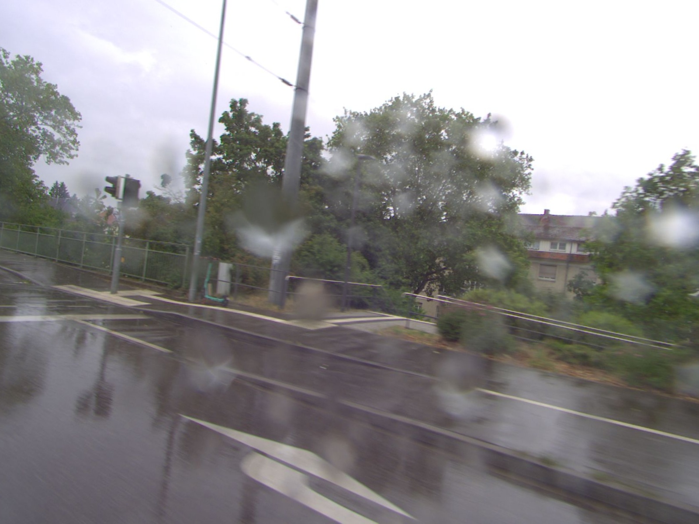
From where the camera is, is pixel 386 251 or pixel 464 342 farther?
pixel 386 251

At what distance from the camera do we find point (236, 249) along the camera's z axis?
13.7 meters

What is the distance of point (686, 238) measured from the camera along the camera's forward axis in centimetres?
1225

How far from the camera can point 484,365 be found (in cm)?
801

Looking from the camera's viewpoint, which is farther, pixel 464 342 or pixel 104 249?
pixel 104 249

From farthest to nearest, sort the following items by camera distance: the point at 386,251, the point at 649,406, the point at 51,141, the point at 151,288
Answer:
the point at 51,141 > the point at 386,251 > the point at 151,288 > the point at 649,406

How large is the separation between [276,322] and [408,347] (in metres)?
3.07

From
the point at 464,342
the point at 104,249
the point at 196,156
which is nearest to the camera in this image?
the point at 464,342

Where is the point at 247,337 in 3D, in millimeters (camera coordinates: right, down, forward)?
(-1903, 1352, 8043)

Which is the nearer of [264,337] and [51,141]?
[264,337]

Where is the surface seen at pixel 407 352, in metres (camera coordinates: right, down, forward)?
(1.06, 1.57, 7.77)

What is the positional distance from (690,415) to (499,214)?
28379 millimetres

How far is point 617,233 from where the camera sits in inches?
560

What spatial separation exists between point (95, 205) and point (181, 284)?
29.0ft

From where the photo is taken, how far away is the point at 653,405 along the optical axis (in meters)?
6.52

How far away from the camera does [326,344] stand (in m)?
7.75

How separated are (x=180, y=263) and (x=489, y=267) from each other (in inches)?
387

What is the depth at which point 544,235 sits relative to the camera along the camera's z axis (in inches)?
1978

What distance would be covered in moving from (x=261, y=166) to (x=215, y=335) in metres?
18.7

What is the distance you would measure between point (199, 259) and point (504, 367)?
853 cm

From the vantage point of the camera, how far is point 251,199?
49.4 ft

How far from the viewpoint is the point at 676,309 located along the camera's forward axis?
1195cm

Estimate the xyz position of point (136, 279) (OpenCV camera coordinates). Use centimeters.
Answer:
(-735, 60, 1502)
